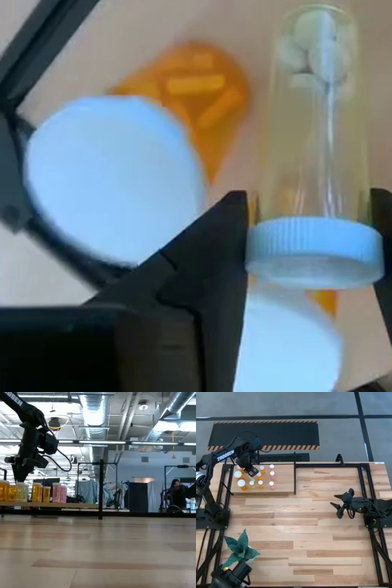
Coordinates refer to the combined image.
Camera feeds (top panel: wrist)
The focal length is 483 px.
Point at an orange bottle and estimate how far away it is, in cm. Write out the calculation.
Location: (190, 94)
Edge pixels: (156, 59), (235, 135)
Size in the image = sqrt((235 - 156)**2 + (135 - 59)**2) = 110 px
Real size ~ 3.8 cm
Depth = focal length * real size / size in the image = 483 * 3.8 / 110 = 16.7 cm
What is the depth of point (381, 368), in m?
0.22
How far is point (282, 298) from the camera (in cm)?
12.4
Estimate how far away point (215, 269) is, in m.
0.07
